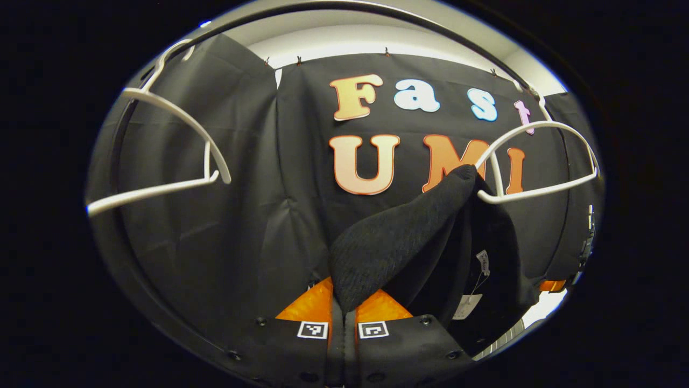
From this vantage point, how far off is the spot at pixel (x=414, y=110)? (in cm)
72.2cm

Let me know the depth of the spot at pixel (x=275, y=110). (in cm)
83.8cm

For this image, determine the depth of the spot at pixel (x=307, y=146). (in cm)
90.0cm

